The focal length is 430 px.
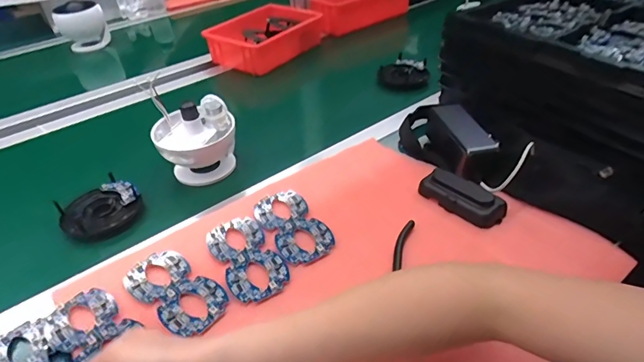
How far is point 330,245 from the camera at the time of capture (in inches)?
19.79

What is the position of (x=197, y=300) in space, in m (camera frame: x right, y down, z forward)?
(-0.132, 0.126, 0.450)

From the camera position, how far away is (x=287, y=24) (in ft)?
3.58

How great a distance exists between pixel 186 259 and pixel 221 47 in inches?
23.88

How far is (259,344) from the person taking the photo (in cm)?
31.9

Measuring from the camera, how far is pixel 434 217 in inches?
21.23

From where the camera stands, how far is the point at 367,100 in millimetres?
1132

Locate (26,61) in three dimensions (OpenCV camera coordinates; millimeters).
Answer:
(-793, -321, 1143)

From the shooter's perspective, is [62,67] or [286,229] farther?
[62,67]

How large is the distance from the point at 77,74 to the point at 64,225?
31.80 inches

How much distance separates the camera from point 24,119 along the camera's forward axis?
2.144 feet

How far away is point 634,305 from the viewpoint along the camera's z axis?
0.26 metres

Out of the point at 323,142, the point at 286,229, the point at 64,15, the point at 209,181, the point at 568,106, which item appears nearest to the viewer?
the point at 286,229

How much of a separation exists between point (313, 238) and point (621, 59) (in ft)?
1.58

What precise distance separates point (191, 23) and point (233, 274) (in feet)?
4.69

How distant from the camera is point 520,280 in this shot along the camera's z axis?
31.7 centimetres

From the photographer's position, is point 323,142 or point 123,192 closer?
point 123,192

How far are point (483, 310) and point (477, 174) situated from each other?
288 mm

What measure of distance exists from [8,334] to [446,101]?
0.74m

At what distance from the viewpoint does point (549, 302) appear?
0.958ft

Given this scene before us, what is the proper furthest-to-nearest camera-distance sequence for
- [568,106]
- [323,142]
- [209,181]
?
1. [323,142]
2. [209,181]
3. [568,106]

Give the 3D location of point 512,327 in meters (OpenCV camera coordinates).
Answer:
(0.135, 0.105, 0.304)
